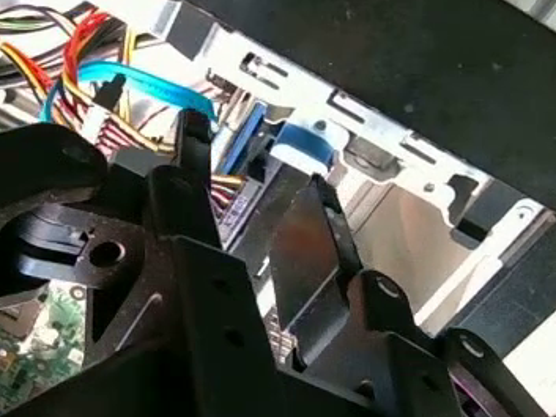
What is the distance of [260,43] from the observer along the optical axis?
0.489 ft

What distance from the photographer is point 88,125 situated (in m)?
0.173

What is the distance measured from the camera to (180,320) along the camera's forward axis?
3.18 inches

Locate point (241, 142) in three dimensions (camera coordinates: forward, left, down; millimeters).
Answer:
(190, 11, -20)

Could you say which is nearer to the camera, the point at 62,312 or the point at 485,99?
the point at 485,99

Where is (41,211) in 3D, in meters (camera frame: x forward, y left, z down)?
(0.101, 0.039, 0.000)

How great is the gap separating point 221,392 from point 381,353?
3.9 cm

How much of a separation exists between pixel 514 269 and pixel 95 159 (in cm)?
11.9

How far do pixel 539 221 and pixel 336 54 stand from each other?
73mm

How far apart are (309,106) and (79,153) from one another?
0.235 feet

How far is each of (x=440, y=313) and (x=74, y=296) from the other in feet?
0.867

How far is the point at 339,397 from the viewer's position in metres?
0.092

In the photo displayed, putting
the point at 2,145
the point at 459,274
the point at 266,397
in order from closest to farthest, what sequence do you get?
the point at 266,397 → the point at 2,145 → the point at 459,274

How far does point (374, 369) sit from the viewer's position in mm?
103

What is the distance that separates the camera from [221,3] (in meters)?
0.145

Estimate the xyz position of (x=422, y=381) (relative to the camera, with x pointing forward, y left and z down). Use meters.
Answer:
(0.099, -0.022, 0.027)

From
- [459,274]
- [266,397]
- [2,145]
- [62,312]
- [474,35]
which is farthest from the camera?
[62,312]

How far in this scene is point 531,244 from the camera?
17.2 cm

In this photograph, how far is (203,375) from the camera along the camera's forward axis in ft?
0.236

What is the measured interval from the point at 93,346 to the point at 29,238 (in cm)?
2.4

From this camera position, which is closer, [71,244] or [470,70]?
[71,244]

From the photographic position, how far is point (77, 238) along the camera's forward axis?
11.0 centimetres
